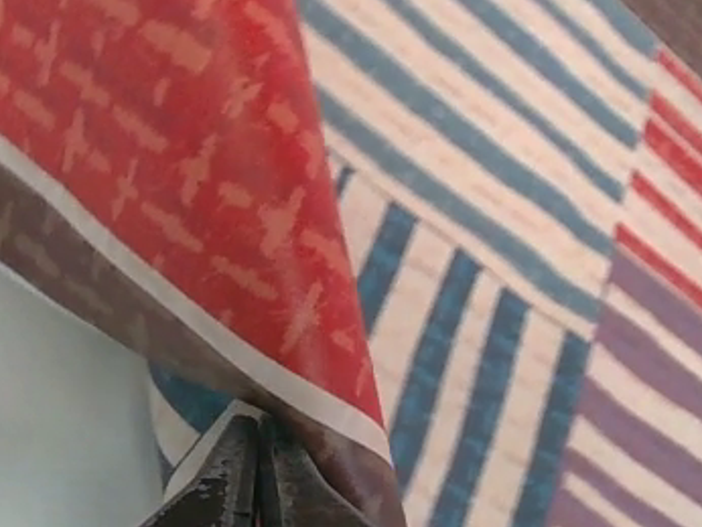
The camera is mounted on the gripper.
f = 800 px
Can you tell me which is farther away, pixel [544, 400] or pixel [147, 436]?
pixel [544, 400]

From pixel [74, 467], how far is pixel [147, 436]?
1.7 centimeters

Determine whether pixel [664, 446] is located at a distance greater than 13 centimeters from the camera.
yes

Tell me which of pixel [272, 515] and pixel [74, 467] sits nearer to the lens.
pixel [272, 515]

So how far is pixel [674, 363] from pixel [664, 446]?
3.0 centimeters

Quick one: depth of pixel [510, 226]?
24.6 centimeters

